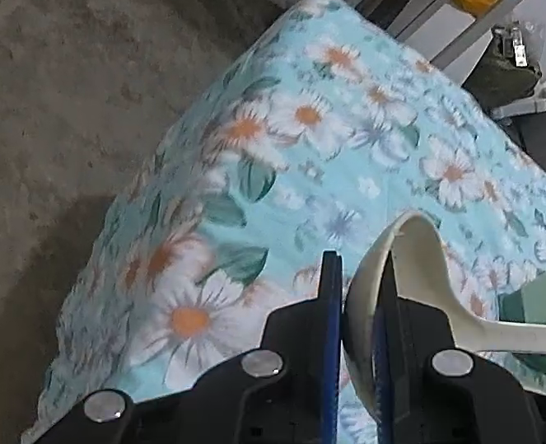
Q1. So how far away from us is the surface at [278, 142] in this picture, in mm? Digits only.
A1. 315

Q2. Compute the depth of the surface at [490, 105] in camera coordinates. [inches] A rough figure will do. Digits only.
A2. 83

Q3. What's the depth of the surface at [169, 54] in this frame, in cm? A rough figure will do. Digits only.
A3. 107

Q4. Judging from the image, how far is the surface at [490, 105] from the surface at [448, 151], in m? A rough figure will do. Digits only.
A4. 1.94

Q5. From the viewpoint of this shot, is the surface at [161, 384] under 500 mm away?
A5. Yes

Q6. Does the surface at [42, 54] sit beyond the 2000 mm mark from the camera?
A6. No

